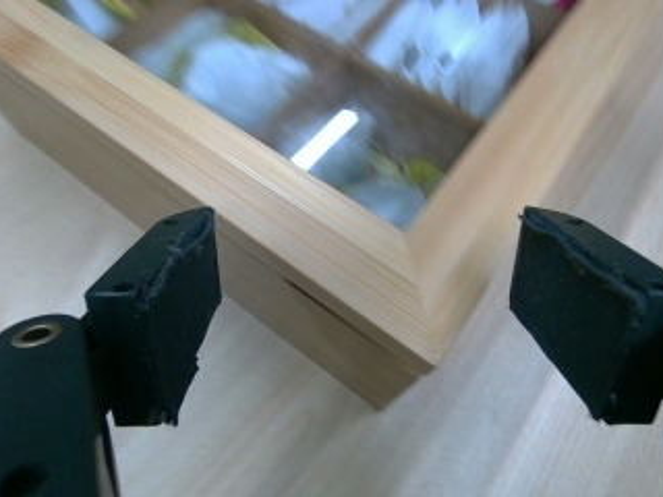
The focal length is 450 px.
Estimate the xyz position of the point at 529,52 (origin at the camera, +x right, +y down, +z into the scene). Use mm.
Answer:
(79, -78, 176)

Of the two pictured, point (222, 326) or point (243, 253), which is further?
point (222, 326)

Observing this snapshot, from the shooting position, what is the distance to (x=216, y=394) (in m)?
0.174

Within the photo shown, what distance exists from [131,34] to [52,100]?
4.2 centimetres

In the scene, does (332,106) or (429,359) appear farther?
(332,106)

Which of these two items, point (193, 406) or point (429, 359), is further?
point (193, 406)

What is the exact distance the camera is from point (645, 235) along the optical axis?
8.42 inches

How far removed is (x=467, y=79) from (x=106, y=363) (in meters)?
0.146

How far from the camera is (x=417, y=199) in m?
0.168

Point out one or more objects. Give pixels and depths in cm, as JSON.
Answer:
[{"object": "tea box", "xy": [384, 311], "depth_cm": 10.5}]

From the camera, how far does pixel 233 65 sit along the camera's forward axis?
0.156 m

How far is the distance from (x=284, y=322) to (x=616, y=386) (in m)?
0.105

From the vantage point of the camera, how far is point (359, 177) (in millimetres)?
177

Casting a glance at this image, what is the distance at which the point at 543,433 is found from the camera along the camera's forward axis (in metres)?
0.172

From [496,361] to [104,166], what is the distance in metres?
0.167

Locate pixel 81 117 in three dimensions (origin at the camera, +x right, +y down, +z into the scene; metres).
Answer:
(-0.071, -0.037, 0.126)

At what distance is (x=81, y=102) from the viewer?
0.128m

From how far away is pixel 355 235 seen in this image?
112mm
